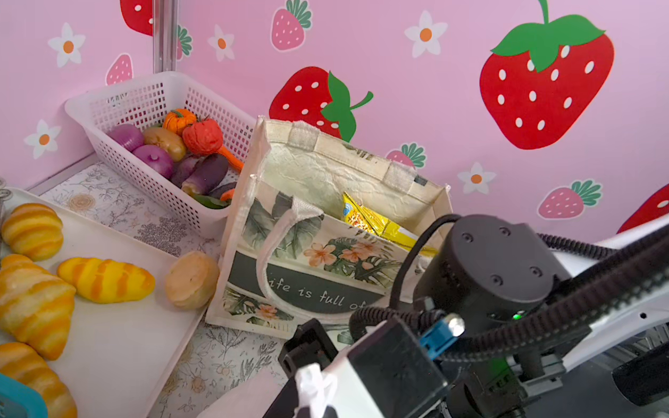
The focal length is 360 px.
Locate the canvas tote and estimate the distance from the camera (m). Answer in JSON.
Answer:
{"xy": [320, 260], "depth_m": 0.446}

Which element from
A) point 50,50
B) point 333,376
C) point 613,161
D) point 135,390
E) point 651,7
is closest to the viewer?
point 333,376

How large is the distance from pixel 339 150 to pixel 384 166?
0.224 ft

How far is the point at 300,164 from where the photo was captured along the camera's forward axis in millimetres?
506

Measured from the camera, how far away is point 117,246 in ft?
1.784

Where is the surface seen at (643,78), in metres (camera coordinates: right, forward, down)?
(0.431, 0.528, -0.170)

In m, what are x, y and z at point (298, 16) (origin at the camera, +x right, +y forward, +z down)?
(-0.066, 0.633, -0.314)

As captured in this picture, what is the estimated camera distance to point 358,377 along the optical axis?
0.411 feet

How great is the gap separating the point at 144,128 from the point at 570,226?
850 mm

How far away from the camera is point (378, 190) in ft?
1.718

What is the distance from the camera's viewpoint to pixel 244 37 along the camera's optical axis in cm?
68.5

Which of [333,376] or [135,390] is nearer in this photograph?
[333,376]

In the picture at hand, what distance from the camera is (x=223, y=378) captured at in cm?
47.3

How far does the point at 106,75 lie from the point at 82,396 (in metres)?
0.517

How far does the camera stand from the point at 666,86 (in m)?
0.525

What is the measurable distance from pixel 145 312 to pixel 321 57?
492 millimetres

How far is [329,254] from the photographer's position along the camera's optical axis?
44.2cm

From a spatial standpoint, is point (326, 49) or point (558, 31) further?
point (326, 49)
